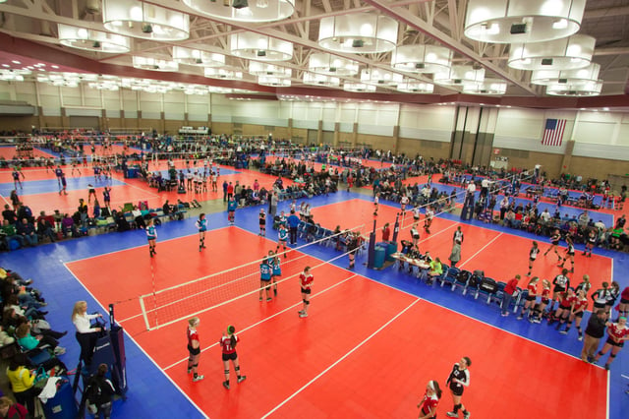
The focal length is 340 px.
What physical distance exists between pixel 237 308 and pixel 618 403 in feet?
35.5

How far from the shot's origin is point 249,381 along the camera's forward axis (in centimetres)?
842

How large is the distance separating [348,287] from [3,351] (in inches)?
403

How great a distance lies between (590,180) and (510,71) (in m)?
22.6

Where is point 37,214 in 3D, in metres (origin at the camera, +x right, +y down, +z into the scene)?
(-15.74, 0.31, 19.48)

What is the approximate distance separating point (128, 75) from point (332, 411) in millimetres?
33695

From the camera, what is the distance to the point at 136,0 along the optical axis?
372 inches

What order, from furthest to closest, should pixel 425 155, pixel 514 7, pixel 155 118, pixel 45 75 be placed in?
1. pixel 155 118
2. pixel 425 155
3. pixel 45 75
4. pixel 514 7

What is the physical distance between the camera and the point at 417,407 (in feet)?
26.0

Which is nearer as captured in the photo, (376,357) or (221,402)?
(221,402)

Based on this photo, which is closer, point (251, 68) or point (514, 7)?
point (514, 7)

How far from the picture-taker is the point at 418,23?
10.5 m

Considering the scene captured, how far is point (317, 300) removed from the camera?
12422 mm

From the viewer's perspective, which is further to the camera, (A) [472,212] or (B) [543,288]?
(A) [472,212]

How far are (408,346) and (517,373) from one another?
2944 mm

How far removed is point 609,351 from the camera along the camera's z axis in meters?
10.9

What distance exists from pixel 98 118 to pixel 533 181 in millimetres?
69302

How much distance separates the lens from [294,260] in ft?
52.1

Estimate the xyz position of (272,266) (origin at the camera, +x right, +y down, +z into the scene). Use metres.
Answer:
(-1.44, 1.95, 11.84)

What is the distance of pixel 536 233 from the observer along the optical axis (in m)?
22.7

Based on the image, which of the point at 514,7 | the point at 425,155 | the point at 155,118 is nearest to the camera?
the point at 514,7

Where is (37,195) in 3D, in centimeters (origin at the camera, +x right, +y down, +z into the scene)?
(-1931, -99, 2391)

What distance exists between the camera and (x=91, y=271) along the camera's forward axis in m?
13.6
